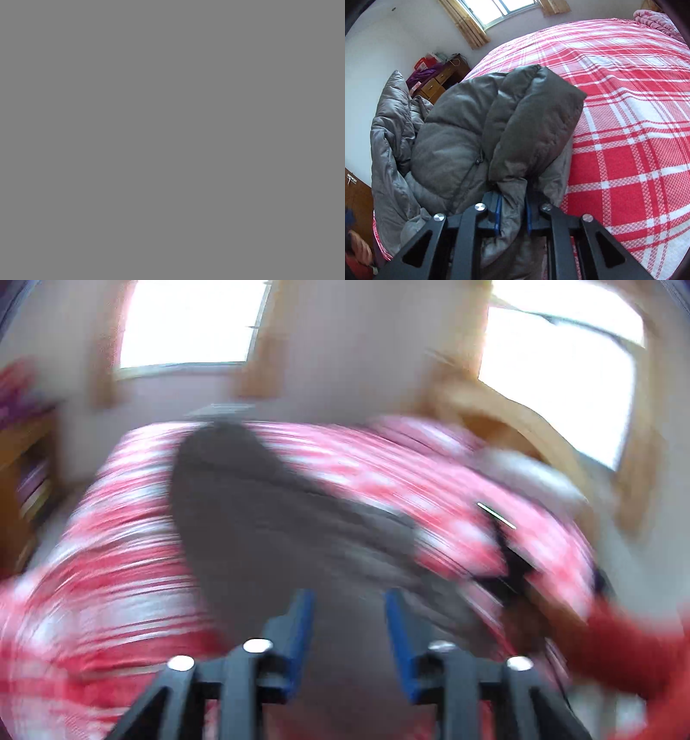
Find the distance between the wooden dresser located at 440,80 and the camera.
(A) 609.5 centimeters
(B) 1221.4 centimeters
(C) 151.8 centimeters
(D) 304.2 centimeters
C
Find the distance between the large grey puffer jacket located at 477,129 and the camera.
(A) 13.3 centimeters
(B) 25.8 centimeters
A
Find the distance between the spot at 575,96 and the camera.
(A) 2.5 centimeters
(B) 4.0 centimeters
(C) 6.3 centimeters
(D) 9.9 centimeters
D
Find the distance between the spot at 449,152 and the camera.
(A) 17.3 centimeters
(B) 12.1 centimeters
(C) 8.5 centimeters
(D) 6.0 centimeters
B
